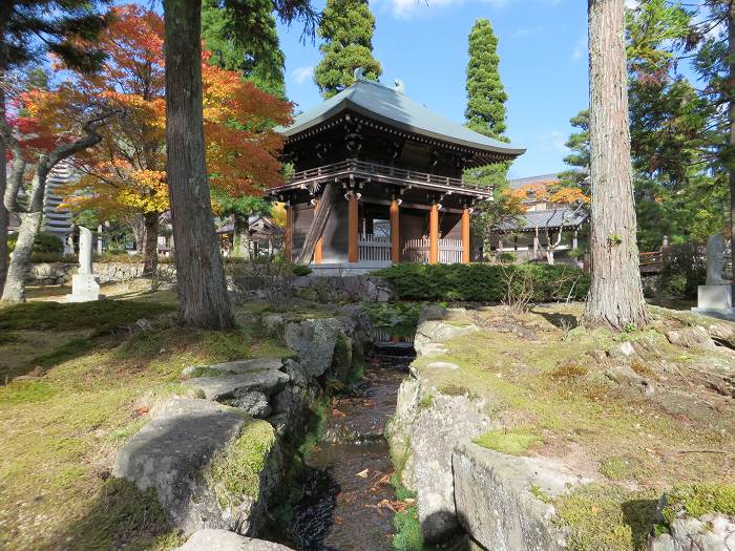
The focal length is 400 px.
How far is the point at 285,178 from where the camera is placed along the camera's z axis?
1602cm

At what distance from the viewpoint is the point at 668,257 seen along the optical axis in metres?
15.9

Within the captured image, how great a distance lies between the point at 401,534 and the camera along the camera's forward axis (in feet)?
11.0

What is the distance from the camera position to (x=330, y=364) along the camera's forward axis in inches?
270

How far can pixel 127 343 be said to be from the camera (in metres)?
5.11

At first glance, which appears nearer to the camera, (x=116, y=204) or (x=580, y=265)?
(x=116, y=204)

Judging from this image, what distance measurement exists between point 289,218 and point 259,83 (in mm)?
7660

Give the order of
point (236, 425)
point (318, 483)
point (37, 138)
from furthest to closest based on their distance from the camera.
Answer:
1. point (37, 138)
2. point (318, 483)
3. point (236, 425)

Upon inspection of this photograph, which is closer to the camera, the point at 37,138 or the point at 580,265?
the point at 37,138

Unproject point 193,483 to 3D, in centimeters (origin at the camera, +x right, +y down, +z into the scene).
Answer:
(-95, 113, 220)

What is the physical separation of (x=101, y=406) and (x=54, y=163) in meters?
8.91

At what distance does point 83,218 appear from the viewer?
23688mm

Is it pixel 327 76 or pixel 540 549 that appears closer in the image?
pixel 540 549

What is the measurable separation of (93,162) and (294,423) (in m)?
13.2

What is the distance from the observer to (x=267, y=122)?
15.8 m

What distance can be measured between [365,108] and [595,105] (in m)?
10.8

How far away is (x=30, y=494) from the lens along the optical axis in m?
2.13

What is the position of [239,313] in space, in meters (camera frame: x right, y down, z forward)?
(-2.40, 0.71, 7.58)

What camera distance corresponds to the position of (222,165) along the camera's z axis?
13.1 metres

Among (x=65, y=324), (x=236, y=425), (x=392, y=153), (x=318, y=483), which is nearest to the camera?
(x=236, y=425)

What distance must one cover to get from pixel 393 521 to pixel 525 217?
114 feet

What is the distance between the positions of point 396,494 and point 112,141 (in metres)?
14.6

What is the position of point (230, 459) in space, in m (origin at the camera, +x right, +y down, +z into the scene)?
(-0.83, 1.11, 2.43)
